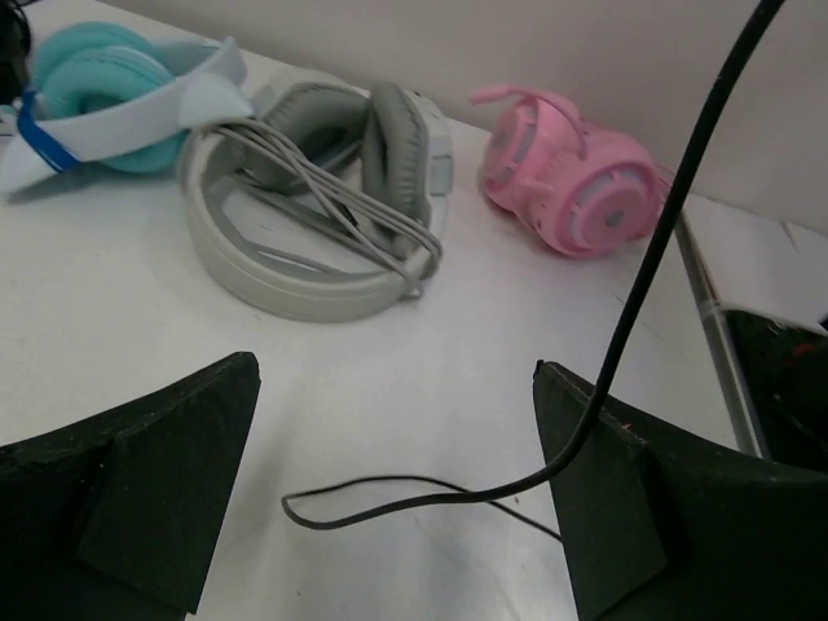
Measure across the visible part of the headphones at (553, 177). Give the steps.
Physical size ≈ 9.2 cm
Endpoints: (526, 224), (586, 123)
Size in the image = √((586 − 526)² + (224 − 123)²) = 117 px
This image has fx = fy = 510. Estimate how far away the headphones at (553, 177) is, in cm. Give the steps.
Depth = focal length × physical size / size in the image = 510 × 9.2 / 117 = 40.1 cm
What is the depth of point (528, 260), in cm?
43.3
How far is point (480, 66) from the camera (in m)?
0.534
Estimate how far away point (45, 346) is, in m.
0.274
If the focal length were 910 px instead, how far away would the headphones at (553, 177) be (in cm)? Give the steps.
Depth = focal length × physical size / size in the image = 910 × 9.2 / 117 = 71.6 cm
